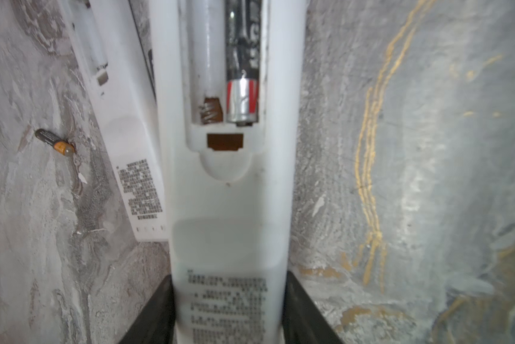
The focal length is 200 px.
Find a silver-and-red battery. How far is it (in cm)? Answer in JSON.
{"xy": [242, 88], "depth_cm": 6.5}
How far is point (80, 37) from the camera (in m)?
0.132
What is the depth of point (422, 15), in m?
0.082
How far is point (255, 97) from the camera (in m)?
0.065
